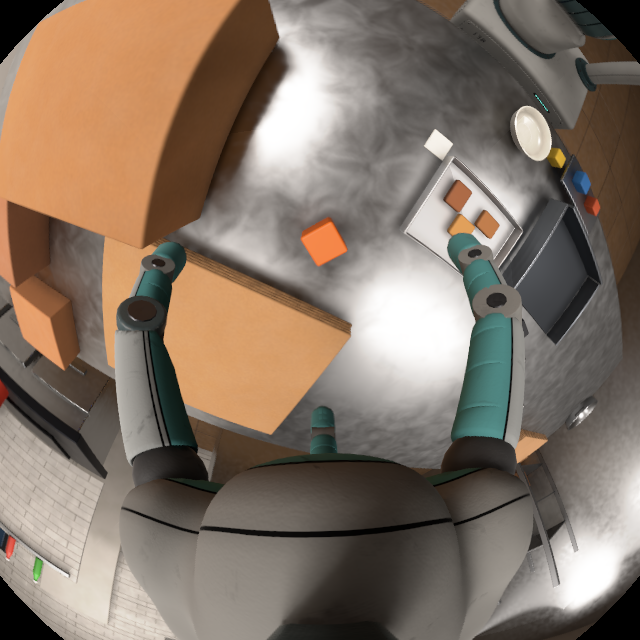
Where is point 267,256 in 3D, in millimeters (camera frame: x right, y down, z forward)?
(-84, -101, 379)

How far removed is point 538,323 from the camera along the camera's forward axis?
1.503 ft

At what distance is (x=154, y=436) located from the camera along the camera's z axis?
0.165 feet

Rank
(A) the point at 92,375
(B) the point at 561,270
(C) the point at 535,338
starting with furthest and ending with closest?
(A) the point at 92,375 > (C) the point at 535,338 > (B) the point at 561,270

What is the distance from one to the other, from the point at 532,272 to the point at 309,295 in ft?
1.563

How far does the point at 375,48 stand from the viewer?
0.192m

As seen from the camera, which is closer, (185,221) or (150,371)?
(150,371)

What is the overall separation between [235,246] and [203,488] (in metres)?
0.375

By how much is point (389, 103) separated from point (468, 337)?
480mm

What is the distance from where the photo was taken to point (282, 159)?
0.973 feet

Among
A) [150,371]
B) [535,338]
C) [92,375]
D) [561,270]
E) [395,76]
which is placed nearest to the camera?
[150,371]

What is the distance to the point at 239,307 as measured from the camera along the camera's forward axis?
38.4 cm

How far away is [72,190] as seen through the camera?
0.151 m

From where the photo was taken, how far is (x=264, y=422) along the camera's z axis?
1.851 feet

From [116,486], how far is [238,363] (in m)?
2.766

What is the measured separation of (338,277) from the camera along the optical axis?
0.403 m

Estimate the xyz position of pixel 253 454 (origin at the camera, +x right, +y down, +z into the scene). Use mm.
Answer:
(-598, 1209, 1939)

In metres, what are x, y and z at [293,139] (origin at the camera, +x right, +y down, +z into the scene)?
(-0.037, -0.253, 0.280)

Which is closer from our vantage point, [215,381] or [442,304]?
[442,304]

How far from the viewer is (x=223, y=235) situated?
1.168 feet

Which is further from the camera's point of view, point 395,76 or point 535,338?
point 535,338

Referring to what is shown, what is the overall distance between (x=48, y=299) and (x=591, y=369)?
6.565 feet

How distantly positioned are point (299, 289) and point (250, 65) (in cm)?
35.8
